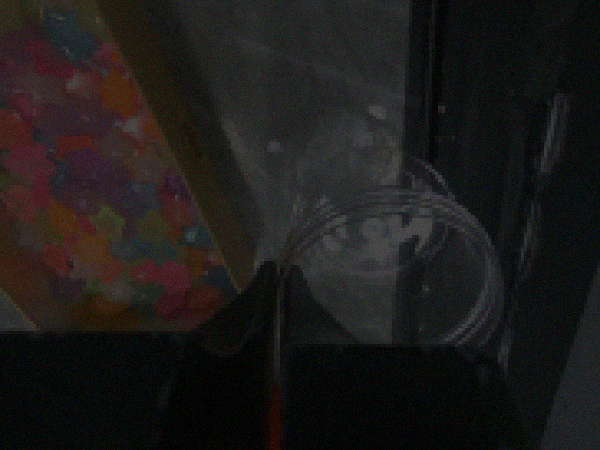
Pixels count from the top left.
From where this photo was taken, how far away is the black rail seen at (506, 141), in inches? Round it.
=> 8
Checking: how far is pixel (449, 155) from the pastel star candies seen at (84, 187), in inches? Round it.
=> 8
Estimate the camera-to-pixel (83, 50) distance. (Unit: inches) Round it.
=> 7
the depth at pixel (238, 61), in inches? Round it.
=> 7
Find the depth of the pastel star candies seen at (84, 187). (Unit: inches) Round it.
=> 8
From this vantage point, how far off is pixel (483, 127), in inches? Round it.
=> 8
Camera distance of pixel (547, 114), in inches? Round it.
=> 8
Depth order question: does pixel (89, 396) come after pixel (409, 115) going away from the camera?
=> no
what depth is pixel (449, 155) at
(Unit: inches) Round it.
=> 8
